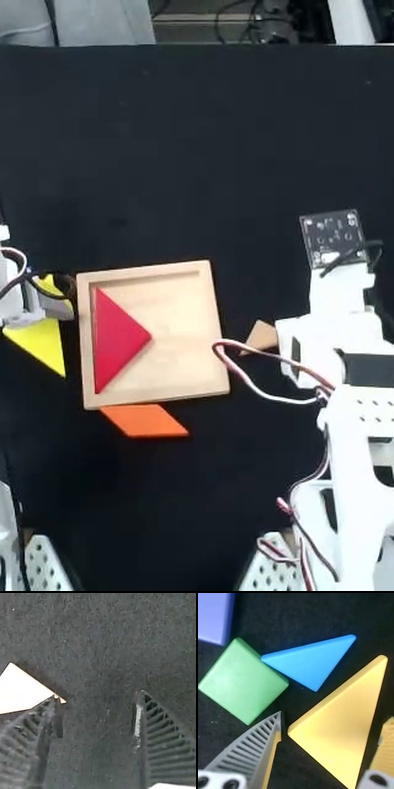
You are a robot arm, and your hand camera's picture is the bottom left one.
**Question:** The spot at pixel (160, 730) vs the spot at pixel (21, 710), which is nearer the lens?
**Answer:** The spot at pixel (160, 730).

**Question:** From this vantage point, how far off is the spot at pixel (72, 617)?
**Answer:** 16.4cm.

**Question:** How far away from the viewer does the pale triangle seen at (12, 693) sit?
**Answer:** 15.2cm.

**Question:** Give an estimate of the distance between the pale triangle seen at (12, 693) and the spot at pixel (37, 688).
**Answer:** 1.3cm.

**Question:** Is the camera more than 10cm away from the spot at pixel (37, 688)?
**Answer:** Yes.

